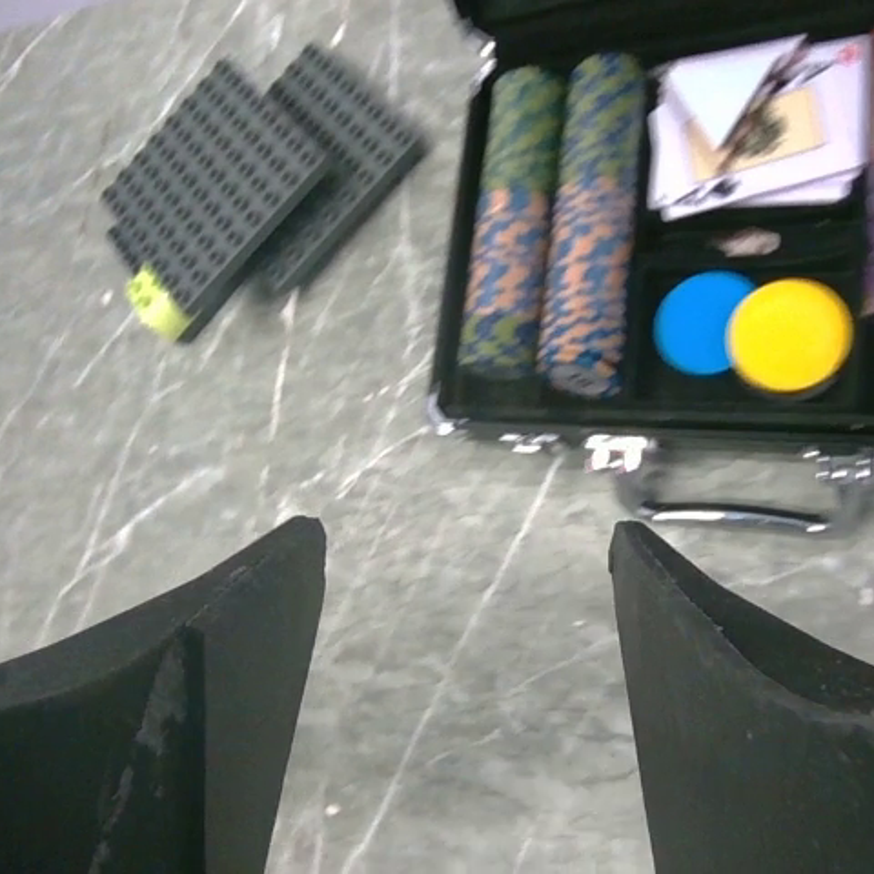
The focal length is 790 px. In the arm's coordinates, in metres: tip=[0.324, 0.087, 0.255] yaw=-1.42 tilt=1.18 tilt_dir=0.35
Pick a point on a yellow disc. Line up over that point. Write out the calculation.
Yellow disc: at (789, 326)
Spot straight below the gripper: (709, 599)
Error right in the image ≈ 0.048 m
Error up in the image ≈ 0.116 m
Image right, in the arm's axes = (cos(yaw), sin(yaw)) = (cos(-1.42), sin(-1.42)) = (0.150, -0.989)
Image up, in the arm's axes = (-sin(yaw), cos(yaw)) = (0.989, 0.150)
Move = error right · image right + error up · image up = 0.048 · (0.150, -0.989) + 0.116 · (0.989, 0.150) = (0.122, -0.030) m
Goal = tip + move = (0.324, 0.087) + (0.122, -0.030) = (0.446, 0.057) m
Distance to move = √(0.122² + (-0.030)²) = 0.126 m
Already lined up (within 0.02 m)? 0.126 ≥ 0.02, so no
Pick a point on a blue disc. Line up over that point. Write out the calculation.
Blue disc: at (698, 308)
Spot straight below the gripper: (709, 599)
Error right in the image ≈ 0.007 m
Error up in the image ≈ 0.135 m
Image right, in the arm's axes = (cos(yaw), sin(yaw)) = (cos(-1.42), sin(-1.42)) = (0.150, -0.989)
Image up, in the arm's axes = (-sin(yaw), cos(yaw)) = (0.989, 0.150)
Move = error right · image right + error up · image up = 0.007 · (0.150, -0.989) + 0.135 · (0.989, 0.150) = (0.135, 0.013) m
Goal = tip + move = (0.324, 0.087) + (0.135, 0.013) = (0.459, 0.100) m
Distance to move = √(0.135² + 0.013²) = 0.136 m
Already lined up (within 0.02 m)? 0.136 ≥ 0.02, so no
